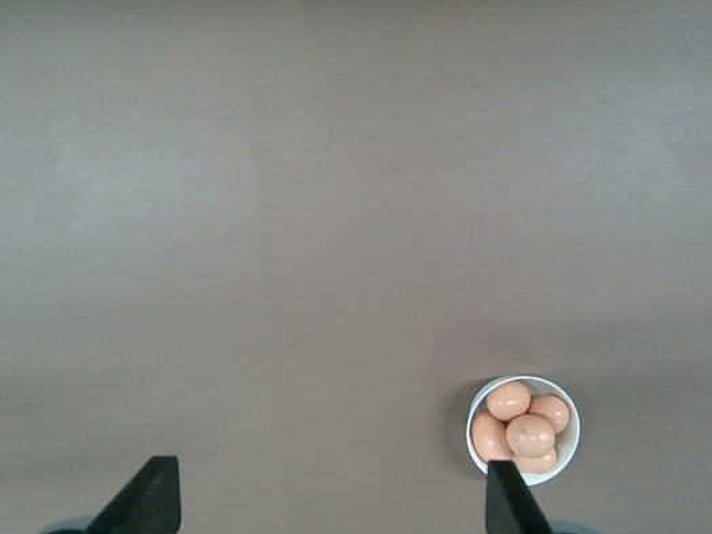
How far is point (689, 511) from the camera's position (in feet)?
1.90

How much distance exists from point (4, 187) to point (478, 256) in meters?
0.51

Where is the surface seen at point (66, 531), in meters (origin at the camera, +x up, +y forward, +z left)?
(-0.055, 0.109, 0.060)

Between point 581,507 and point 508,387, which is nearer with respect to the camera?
point 508,387

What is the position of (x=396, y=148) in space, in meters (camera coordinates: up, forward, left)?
(0.126, 0.557, -0.043)

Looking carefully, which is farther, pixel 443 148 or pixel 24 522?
pixel 24 522

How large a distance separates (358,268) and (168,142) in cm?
24.1

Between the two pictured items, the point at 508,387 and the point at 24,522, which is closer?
the point at 508,387

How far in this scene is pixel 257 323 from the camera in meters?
0.57

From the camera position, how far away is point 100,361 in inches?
22.83

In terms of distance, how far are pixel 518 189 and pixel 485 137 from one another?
0.216 feet

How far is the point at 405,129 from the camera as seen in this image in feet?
1.82

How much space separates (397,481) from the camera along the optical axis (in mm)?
584

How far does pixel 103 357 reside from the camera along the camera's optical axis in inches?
22.82

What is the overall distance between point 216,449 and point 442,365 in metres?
0.27

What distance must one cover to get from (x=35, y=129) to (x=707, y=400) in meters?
0.79

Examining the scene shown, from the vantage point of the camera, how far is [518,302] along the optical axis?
0.57 m

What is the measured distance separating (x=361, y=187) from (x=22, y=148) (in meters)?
0.36

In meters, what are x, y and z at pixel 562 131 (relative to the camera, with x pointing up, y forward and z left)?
(0.144, 0.552, -0.220)

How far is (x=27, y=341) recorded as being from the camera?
22.83 inches

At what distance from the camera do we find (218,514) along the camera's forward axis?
23.24 inches
